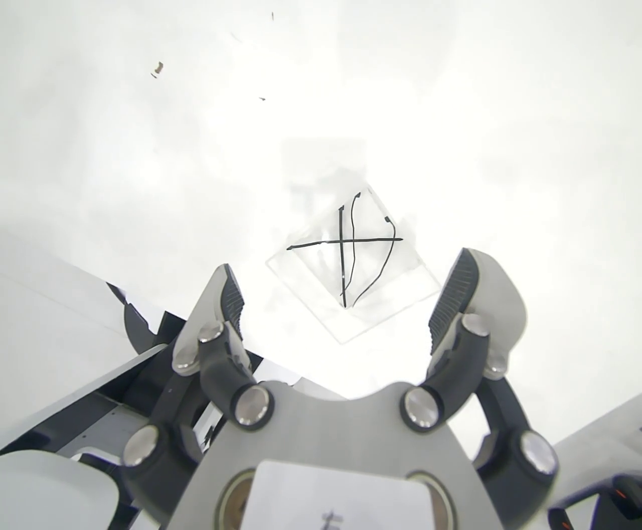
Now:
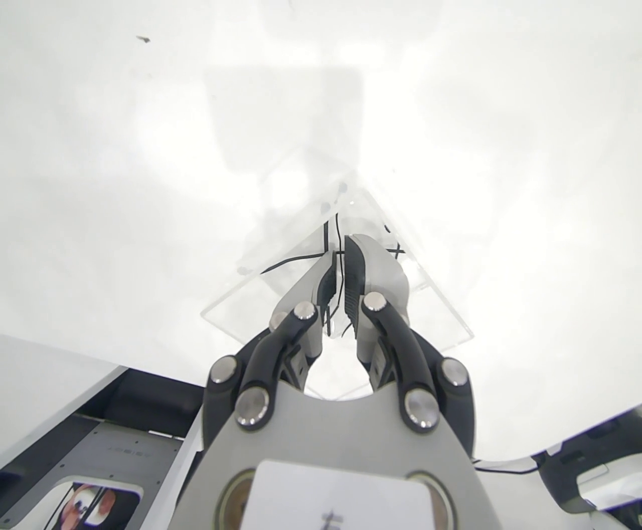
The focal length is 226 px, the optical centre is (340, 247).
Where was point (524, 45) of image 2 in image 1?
[472, 112]
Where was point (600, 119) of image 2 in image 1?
[526, 154]
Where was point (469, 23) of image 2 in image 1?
[438, 100]
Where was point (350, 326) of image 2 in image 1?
[359, 299]
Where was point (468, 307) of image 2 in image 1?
hidden
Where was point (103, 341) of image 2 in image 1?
[176, 294]
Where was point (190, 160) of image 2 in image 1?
[269, 167]
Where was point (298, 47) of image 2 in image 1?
[343, 108]
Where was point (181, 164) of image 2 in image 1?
[263, 169]
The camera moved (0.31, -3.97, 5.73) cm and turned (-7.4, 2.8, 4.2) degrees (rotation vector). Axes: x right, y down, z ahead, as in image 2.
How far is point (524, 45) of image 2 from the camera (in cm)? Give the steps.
In image 1: (472, 112)
Lens distortion: small
With the camera's turn undone = (472, 112) rotated by (7.4, -2.8, -4.2) degrees = (457, 63)
Parallax in x = 457 − 524 = -67 px
Pixels from centre = 457 − 340 = 117 px
Depth = (focal length × move right − pixels from centre × move ahead) / parallax = (226 × 0.31 − 117 × 5.73) / (-67) = (70.06 − 670.41) / (-67) = -600.35 / (-67) = 9.0 cm
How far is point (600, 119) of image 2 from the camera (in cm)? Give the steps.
In image 1: (526, 154)
Lens distortion: small
With the camera's turn undone = (526, 154) rotated by (7.4, -2.8, -4.2) degrees = (511, 108)
Parallax in x = 511 − 600 = -89 px
Pixels from centre = 511 − 340 = 171 px
Depth = (focal length × move right − pixels from centre × move ahead) / parallax = (226 × 0.31 − 171 × 5.73) / (-89) = (70.06 − 979.83) / (-89) = -909.77 / (-89) = 10.2 cm
